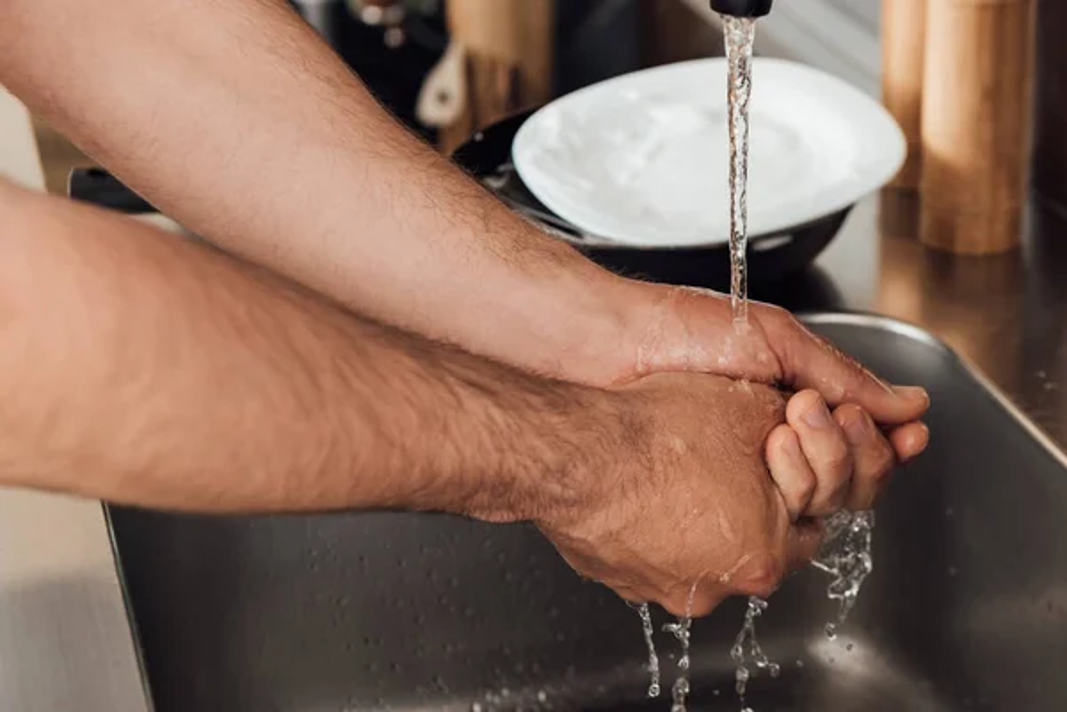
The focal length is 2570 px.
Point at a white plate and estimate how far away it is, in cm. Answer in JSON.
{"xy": [683, 153], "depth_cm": 160.9}
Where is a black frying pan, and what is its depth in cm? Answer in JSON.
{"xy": [612, 257], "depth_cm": 149.9}
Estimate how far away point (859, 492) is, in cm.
139.6
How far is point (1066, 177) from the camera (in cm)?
159.9
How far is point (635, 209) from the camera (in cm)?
154.7
